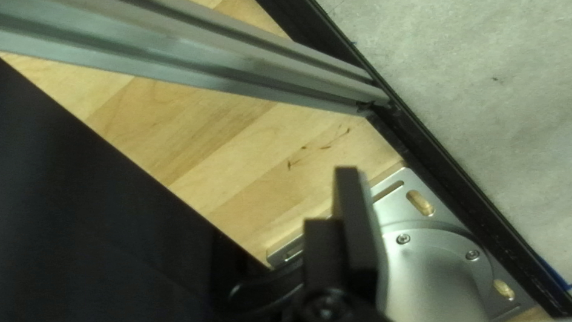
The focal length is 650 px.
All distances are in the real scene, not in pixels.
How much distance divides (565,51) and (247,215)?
0.230 meters

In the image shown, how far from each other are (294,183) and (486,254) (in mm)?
154

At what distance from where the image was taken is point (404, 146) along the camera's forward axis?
40.4cm

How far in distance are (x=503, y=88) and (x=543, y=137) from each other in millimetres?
51

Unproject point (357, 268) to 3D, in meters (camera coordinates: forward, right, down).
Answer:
(0.112, 0.012, 0.019)

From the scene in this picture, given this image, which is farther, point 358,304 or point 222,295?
point 222,295

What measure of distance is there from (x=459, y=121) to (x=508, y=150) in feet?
0.144

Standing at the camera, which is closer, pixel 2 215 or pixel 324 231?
pixel 324 231

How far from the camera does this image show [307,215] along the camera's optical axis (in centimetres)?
45.9

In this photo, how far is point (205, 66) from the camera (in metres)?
0.220

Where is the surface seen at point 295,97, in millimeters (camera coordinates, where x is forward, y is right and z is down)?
(294, 4, -29)

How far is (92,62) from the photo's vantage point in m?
0.176

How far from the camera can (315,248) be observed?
0.426ft

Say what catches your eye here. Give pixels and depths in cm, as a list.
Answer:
- metal rail (138,31): 16.9 cm

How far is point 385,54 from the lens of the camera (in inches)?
15.19

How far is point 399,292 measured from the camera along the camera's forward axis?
0.428m

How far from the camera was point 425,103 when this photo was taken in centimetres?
40.8

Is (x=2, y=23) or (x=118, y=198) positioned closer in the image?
(x=2, y=23)
